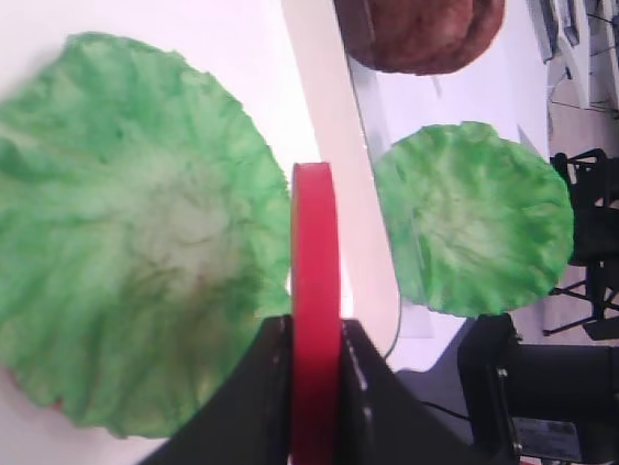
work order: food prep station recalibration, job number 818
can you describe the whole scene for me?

two ruffled green pieces that look like lettuce lie on a pale surface, one on each side of a beige strip. a brown rounded item is partly visible at the top, and a red and black gripper reaches in from the bottom. there's some dark clutter off to the right.

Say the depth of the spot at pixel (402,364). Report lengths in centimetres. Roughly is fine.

around 34 cm

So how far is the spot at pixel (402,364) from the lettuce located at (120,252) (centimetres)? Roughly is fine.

around 23 cm

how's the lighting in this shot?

it's bright, with the pale surface looking washed out in places.

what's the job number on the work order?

job number 818

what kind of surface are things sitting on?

a pale, whitish surface

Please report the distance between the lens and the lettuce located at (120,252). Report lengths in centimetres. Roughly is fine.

around 15 cm

